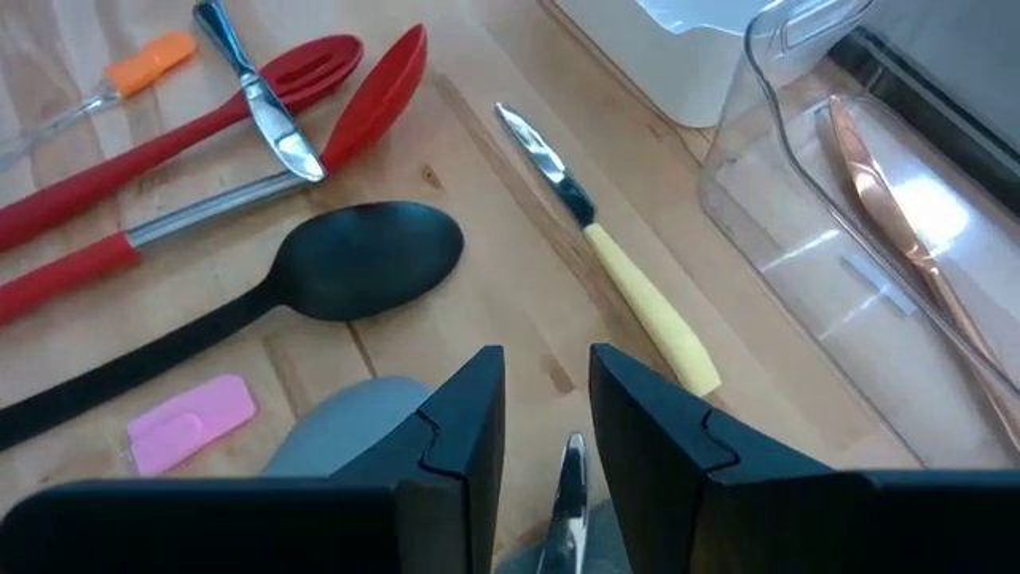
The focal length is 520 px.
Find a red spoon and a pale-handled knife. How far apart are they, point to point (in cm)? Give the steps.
Red spoon: at (306, 74), depth ≈ 34.7 cm
Pale-handled knife: at (671, 334), depth ≈ 26.3 cm
Difference in the image plane ≈ 27.5 cm
Depth difference = 34.7 − 26.3 = 8.4 cm
Total distance = √(difference in the image plane² + depth difference²) = √(27.5² + 8.4²) = 28.8 cm
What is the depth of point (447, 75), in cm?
34.9
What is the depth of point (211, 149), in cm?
33.0
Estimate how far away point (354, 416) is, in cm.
25.8
